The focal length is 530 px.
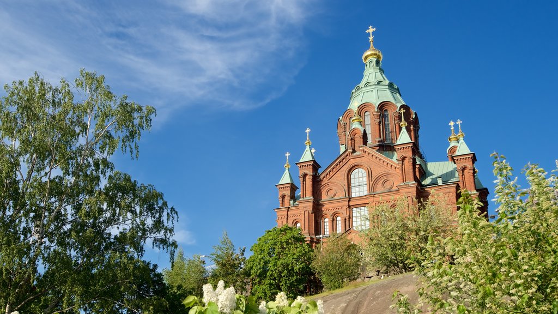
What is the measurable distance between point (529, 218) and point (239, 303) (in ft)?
24.8

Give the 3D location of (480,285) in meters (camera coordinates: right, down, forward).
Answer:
(4.04, 2.58, 10.52)

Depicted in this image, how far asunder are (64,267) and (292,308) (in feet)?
58.9

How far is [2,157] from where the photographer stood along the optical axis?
23.5 m

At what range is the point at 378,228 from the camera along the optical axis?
3850cm

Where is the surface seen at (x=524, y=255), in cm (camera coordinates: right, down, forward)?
(496, 200, 1063)

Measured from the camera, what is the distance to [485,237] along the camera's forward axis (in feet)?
38.1

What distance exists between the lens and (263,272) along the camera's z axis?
40.4m

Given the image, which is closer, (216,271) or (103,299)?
(103,299)

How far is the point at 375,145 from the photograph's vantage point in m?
52.9

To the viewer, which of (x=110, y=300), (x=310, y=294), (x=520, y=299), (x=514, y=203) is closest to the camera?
(x=520, y=299)

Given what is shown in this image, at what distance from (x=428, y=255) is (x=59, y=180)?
60.5 feet

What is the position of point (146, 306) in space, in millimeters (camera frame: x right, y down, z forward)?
(-5933, 6691, 23609)

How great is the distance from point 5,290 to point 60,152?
21.2 feet

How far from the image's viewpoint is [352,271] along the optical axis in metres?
38.3

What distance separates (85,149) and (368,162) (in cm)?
2858

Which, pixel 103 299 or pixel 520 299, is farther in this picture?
pixel 103 299

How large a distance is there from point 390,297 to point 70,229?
601 inches

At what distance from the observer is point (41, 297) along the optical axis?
2297 cm

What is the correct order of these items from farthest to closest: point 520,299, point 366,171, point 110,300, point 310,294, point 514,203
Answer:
point 366,171
point 310,294
point 110,300
point 514,203
point 520,299

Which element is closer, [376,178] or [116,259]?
[116,259]

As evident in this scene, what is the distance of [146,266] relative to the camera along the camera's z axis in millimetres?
24219

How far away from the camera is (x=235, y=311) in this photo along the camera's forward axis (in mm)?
6965
